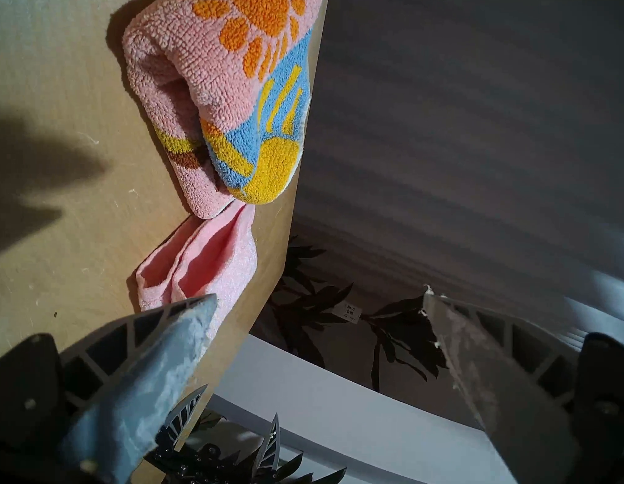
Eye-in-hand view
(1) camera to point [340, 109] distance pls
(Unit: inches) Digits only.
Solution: 38.9
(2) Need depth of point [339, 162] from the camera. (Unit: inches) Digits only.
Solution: 45.1
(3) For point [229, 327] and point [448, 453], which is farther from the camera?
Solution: point [448, 453]
